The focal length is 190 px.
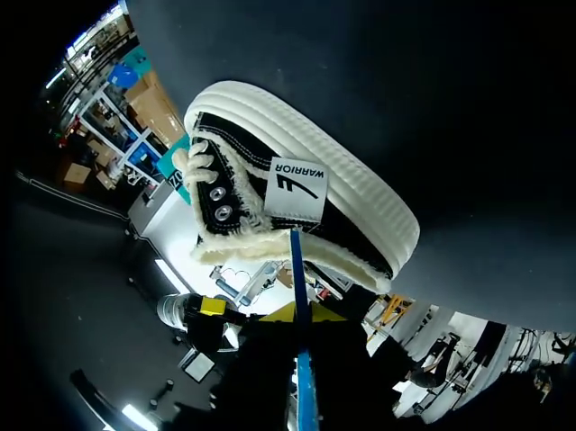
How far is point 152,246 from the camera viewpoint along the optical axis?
3063mm

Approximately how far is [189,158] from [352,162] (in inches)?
5.05

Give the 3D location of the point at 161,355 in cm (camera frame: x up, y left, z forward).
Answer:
(-216.9, 208.7, 187.9)

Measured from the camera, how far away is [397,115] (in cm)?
6.7

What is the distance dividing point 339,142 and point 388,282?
0.10m

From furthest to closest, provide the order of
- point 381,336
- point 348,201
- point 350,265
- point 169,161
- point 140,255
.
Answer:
point 140,255 → point 381,336 → point 169,161 → point 350,265 → point 348,201

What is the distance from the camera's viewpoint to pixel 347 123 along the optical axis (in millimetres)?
96

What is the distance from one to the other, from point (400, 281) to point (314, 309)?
181mm

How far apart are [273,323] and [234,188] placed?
83 millimetres

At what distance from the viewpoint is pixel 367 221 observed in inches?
4.13

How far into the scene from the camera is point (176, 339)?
2.46 meters

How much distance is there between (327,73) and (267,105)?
0.05 meters

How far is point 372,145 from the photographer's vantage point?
0.10m

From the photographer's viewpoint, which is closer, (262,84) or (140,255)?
(262,84)

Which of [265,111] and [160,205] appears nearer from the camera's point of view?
[265,111]

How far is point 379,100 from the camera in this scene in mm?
68

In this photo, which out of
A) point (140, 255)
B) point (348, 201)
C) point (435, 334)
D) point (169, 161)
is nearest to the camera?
point (348, 201)

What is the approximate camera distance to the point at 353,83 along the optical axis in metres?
0.07

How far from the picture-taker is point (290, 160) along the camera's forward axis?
0.363ft

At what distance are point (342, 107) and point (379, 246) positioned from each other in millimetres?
84

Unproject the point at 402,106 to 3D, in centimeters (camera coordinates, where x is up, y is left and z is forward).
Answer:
(4.9, -4.8, 6.1)

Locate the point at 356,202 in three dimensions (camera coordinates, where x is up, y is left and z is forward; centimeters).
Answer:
(0.8, -4.0, 10.7)

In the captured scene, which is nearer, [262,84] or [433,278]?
[262,84]
